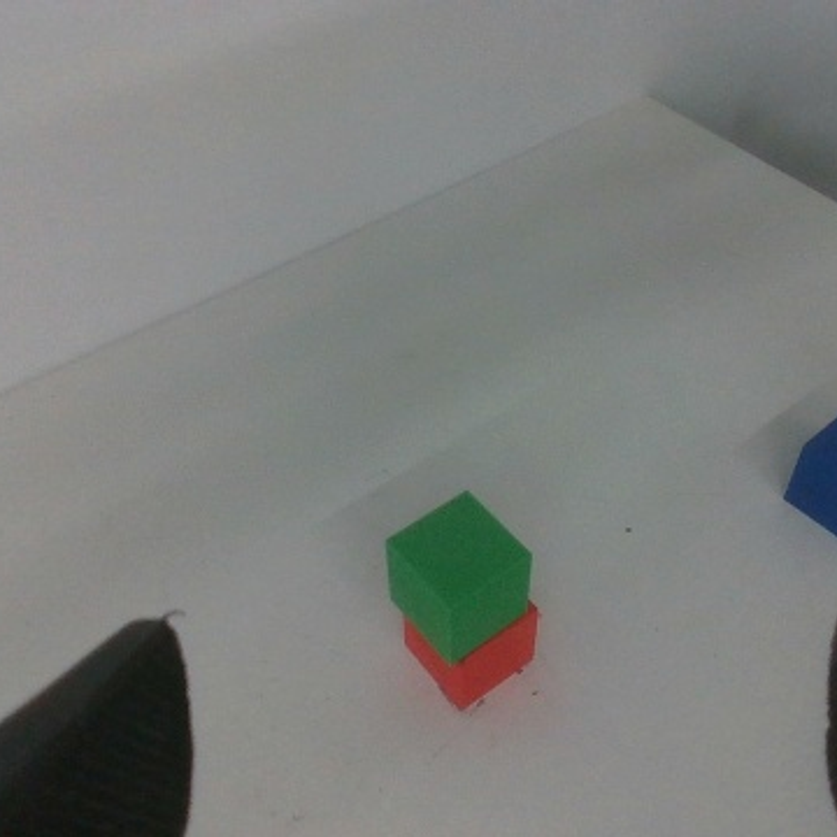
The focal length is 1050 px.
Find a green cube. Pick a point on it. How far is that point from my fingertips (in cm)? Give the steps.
Where the fingertips would meet: pixel (506, 693), depth: about 11.9 cm
Green cube: pixel (459, 561), depth: about 49.2 cm
Ahead = object depth - fingertip depth = 49.2 - 11.9 = 37.3 cm
Right of the fingertips: about -1.0 cm
Down from the fingertips: about 3.6 cm
Straight-line distance = sqrt(ahead^2 + right^2 + down^2) = sqrt(37.3^2 + (-1.0)^2 + 3.6^2) = 37.5 cm
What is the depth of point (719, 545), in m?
0.628
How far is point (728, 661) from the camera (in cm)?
57.4
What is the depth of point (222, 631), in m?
0.587
